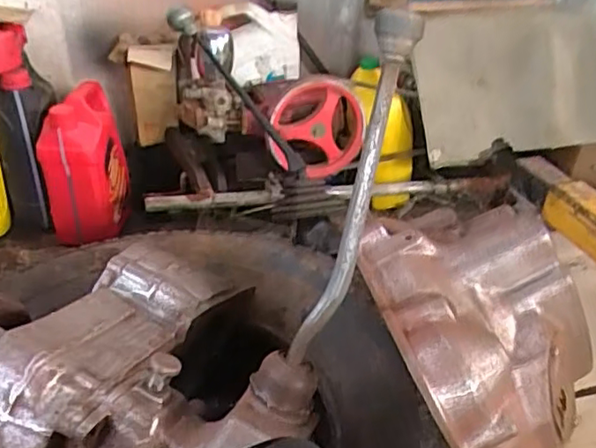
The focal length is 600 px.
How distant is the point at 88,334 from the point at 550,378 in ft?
1.465

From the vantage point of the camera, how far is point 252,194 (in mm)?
1124

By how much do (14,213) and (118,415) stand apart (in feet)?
2.830

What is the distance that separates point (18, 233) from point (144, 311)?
2.209 ft

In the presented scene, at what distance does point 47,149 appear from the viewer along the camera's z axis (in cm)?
110.0

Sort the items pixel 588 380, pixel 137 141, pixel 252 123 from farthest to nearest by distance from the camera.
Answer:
pixel 137 141, pixel 252 123, pixel 588 380

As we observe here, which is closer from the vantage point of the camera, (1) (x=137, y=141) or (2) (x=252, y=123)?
(2) (x=252, y=123)

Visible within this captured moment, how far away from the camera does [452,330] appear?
0.522 meters

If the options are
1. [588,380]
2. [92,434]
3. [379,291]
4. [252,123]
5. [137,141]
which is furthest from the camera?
[137,141]

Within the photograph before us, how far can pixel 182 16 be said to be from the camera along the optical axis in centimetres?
111.5

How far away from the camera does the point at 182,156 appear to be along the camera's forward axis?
3.934 ft

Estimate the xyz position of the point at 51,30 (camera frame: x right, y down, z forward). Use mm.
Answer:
(-485, -381, 1184)

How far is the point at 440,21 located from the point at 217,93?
1.486 feet

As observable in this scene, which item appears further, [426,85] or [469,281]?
[426,85]

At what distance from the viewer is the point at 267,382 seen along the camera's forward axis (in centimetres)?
54.7

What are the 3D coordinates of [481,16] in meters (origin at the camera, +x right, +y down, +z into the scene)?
(0.371, -0.419, 1.215)

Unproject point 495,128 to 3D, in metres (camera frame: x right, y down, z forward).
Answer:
(0.400, -0.194, 1.219)

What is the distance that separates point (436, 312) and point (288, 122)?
71.1 centimetres

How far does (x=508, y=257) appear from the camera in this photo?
0.600 m

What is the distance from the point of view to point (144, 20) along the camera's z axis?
4.385 ft

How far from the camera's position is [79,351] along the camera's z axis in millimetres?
570

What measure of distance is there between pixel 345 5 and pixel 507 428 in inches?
45.00

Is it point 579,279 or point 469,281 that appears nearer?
point 469,281
